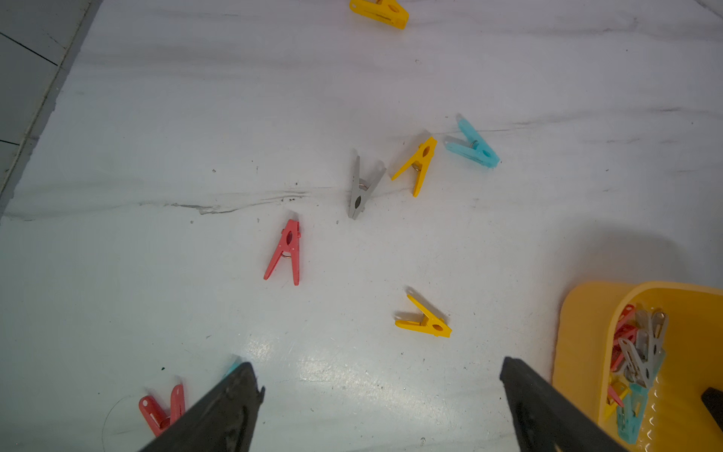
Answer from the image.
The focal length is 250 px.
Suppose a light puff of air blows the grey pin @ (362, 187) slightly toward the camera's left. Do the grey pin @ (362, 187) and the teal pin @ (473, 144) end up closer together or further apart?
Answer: further apart
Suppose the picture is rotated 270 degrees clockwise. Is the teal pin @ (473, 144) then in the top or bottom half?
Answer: top
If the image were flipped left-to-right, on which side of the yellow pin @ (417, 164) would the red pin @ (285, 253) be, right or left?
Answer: right
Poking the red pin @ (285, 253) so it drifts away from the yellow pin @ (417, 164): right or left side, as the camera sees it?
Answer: right
